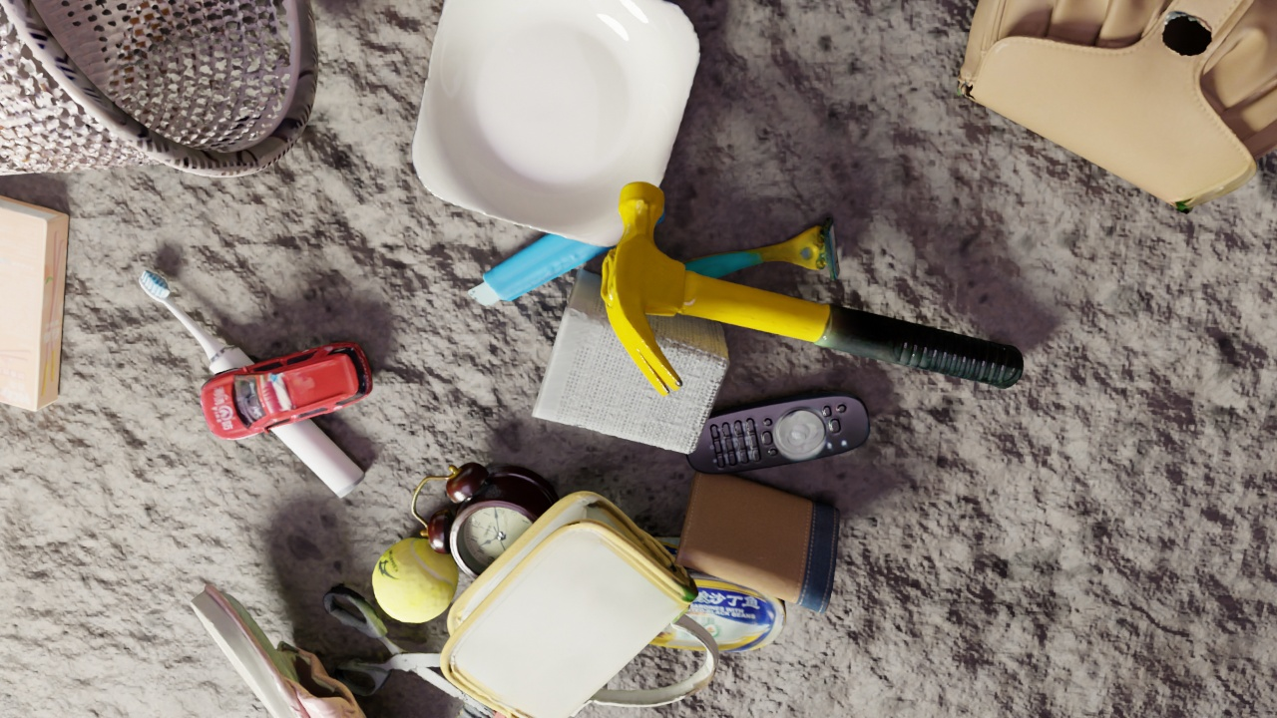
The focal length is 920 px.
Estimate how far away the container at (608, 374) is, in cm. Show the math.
Endpoints: (553, 342), (716, 395)
Real span ~ 11.9 cm
Span in pixels = sqrt((716 - 553)**2 + (395 - 342)**2) = 171 px
Depth = focal length * real span / span in pixels = 920 * 11.9 / 171 = 64.0 cm
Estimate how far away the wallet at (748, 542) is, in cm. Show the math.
Endpoints: (684, 519), (835, 564)
Real span ~ 11.6 cm
Span in pixels = sqrt((835 - 684)**2 + (564 - 519)**2) = 158 px
Depth = focal length * real span / span in pixels = 920 * 11.6 / 158 = 67.5 cm
